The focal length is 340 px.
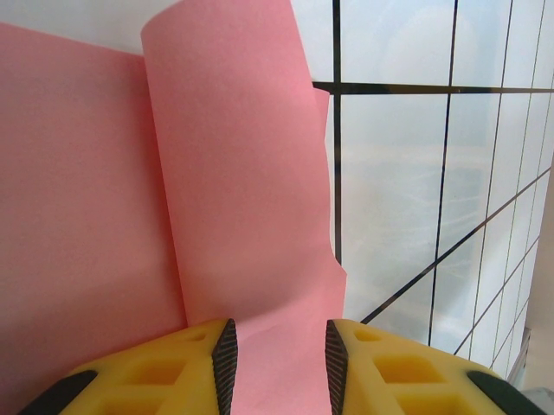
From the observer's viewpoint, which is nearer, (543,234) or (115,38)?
(115,38)

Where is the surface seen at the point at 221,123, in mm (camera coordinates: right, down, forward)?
(-12, -19, 76)

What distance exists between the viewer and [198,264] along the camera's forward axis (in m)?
0.081

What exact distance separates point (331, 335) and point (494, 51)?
0.757ft

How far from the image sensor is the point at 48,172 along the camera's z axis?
2.39 inches

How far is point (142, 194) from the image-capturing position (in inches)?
2.90

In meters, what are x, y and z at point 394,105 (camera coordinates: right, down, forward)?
(0.049, -0.043, 0.142)

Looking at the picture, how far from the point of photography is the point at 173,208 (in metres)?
0.077

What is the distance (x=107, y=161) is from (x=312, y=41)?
69 mm

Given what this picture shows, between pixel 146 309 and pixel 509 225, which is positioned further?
pixel 509 225

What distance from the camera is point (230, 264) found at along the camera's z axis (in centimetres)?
8.6

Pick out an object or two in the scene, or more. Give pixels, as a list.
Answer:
- pink paper sheet (242,190)

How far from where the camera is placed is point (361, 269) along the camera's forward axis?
14.5 centimetres

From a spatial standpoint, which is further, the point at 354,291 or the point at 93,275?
the point at 354,291

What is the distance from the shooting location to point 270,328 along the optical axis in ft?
0.338

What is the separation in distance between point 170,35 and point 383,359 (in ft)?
0.253

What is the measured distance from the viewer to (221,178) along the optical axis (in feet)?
0.260
